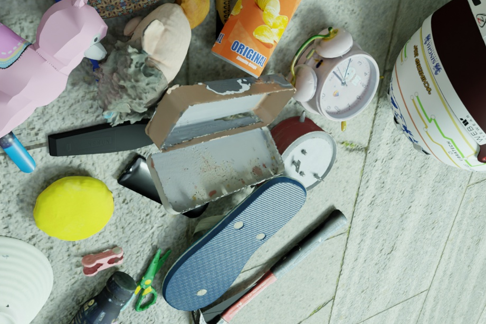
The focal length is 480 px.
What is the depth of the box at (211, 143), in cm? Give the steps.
Endpoints: (147, 160), (283, 161)
True size ≈ 16.0 cm
Size in the image = sqrt((283 - 147)^2 + (161 - 160)^2) = 136 px
Distance = focal length * true size / size in the image = 480 * 16.0 / 136 = 56.5 cm
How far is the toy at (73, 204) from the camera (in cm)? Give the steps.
Endpoints: (33, 210), (113, 210)
True size ≈ 9.7 cm
Size in the image = 113 - 33 = 80 px
Distance = focal length * true size / size in the image = 480 * 9.7 / 80 = 58.2 cm
